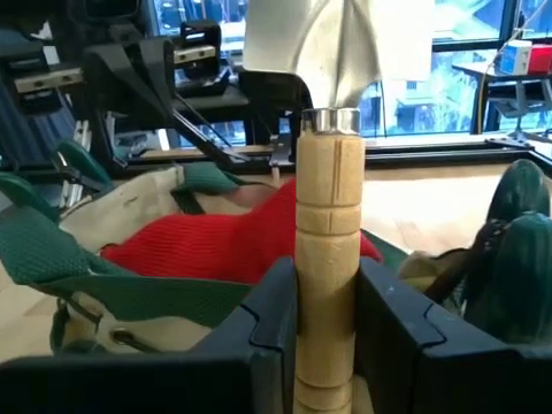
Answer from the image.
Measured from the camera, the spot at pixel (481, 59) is 3131 mm away.
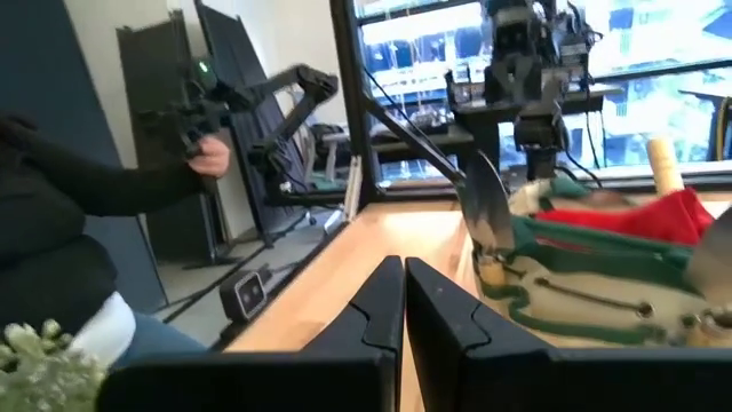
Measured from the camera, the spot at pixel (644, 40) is 2882 mm away.
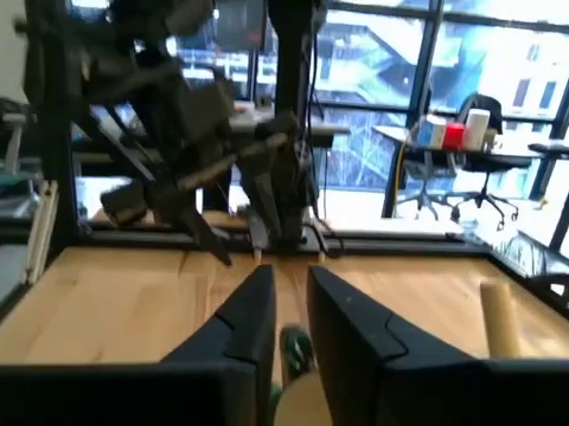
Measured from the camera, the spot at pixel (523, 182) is 3664 mm away.
